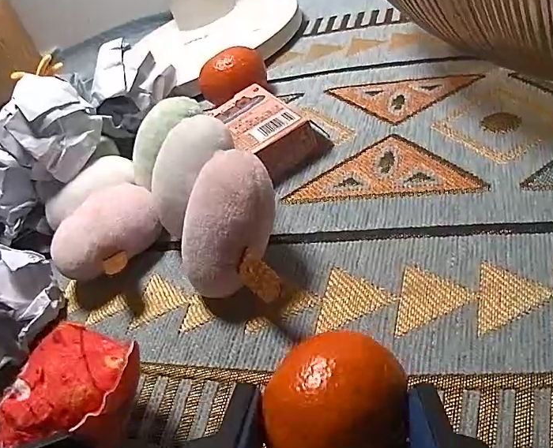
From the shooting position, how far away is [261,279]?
0.547 feet

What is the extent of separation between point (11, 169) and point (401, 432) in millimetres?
242

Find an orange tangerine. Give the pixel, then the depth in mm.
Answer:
[334, 405], 104 mm

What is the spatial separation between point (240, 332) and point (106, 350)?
54mm

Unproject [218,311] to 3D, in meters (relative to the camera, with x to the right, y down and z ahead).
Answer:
(-0.023, 0.034, 0.185)

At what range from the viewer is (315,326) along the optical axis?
16.5cm

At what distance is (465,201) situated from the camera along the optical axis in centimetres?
18.1

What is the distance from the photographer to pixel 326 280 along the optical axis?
0.584 feet

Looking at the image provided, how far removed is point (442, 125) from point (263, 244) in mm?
109

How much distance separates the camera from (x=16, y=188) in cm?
25.2

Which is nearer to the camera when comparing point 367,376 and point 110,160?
point 367,376

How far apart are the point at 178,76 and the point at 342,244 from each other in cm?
19.3

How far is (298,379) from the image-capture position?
0.360 ft

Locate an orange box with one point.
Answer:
[273, 129]

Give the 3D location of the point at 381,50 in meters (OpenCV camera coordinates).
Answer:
(0.064, -0.110, 0.287)

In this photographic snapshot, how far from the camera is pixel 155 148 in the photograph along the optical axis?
225 mm

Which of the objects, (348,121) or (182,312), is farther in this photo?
(348,121)

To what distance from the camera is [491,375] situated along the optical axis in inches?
5.11

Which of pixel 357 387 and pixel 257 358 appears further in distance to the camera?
pixel 257 358
